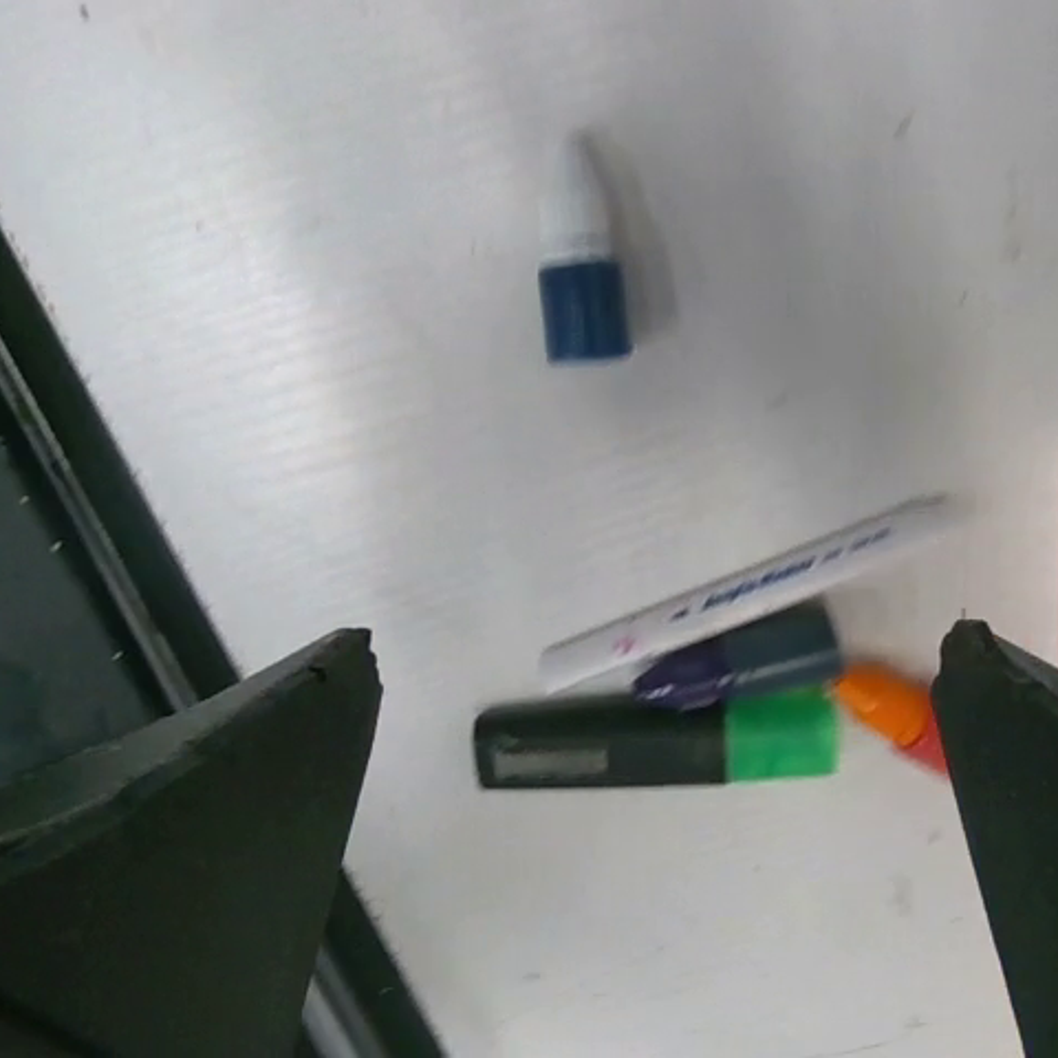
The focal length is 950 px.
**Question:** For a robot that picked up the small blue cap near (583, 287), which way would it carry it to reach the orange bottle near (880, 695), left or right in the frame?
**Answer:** right

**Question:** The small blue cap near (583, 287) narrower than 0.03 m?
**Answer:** Yes.

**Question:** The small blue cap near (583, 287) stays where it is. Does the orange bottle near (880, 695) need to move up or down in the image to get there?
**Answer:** up

